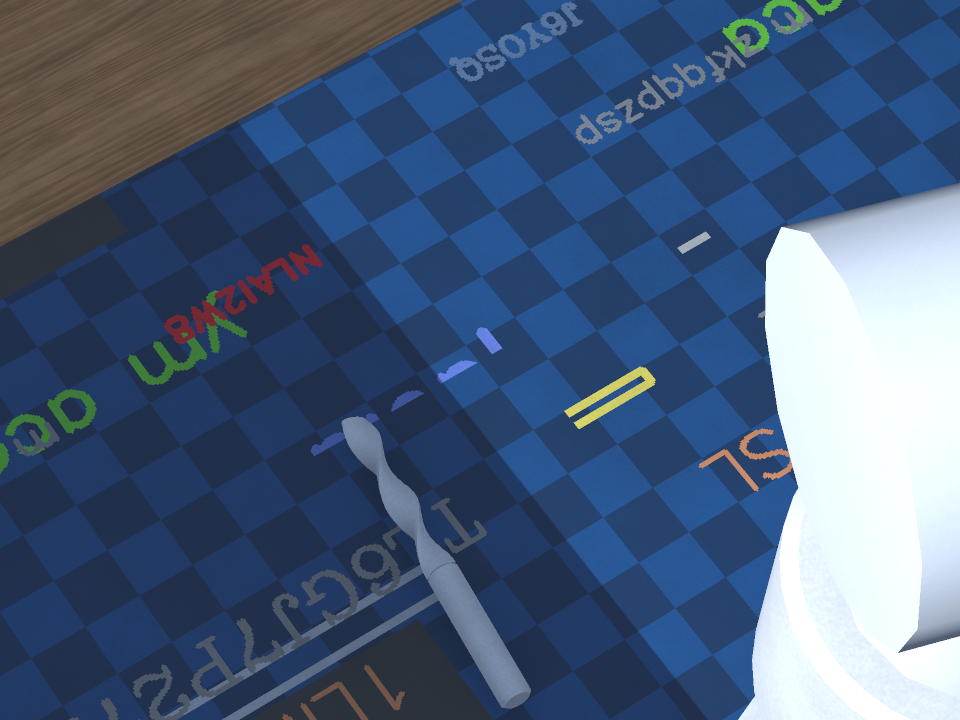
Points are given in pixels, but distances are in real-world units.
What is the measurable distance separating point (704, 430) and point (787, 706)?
37.1 centimetres

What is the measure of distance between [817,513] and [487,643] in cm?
38.5

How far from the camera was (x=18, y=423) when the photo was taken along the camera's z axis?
37.58 inches

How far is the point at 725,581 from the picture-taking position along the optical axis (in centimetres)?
92.7

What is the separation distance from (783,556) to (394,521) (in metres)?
0.371

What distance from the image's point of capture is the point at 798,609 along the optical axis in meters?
0.566

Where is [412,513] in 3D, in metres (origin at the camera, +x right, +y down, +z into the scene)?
(-0.020, 0.045, 0.929)

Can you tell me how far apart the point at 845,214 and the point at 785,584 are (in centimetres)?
9.2

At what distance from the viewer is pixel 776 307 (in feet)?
1.711

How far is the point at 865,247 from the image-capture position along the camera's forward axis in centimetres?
48.5

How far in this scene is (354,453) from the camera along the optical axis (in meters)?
0.946

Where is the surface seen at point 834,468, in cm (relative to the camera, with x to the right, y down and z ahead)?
(5.8, 1.8, 51.0)

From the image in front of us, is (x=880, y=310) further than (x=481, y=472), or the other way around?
(x=481, y=472)

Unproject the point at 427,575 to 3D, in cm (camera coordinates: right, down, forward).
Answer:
(-1.5, 6.3, 92.2)

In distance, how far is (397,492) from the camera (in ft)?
3.065

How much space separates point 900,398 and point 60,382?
1.734 ft

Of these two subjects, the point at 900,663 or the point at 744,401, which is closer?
the point at 900,663

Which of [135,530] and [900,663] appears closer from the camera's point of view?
[900,663]

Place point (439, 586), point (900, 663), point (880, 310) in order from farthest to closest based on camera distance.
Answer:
point (439, 586), point (900, 663), point (880, 310)

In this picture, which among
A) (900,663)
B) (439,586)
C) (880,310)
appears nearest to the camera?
(880,310)

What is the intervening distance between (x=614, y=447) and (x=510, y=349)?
4.7 cm

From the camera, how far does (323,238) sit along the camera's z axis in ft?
3.251

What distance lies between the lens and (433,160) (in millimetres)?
1007
